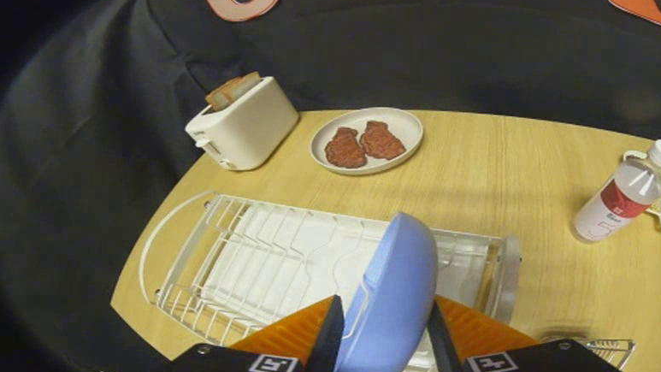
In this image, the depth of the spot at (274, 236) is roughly 40.4 cm.
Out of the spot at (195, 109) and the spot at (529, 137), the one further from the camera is the spot at (195, 109).
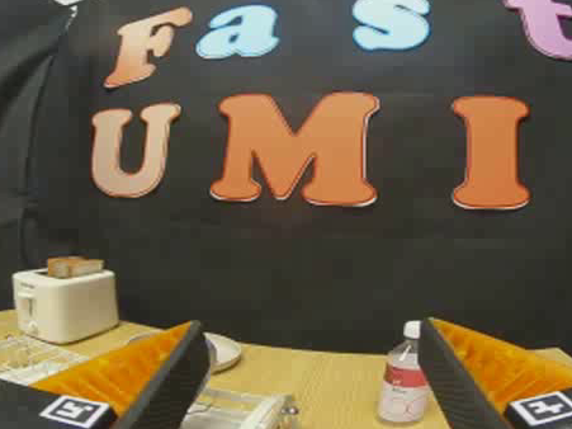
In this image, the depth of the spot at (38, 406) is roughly 7.0 cm.
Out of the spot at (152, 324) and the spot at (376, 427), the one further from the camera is the spot at (152, 324).
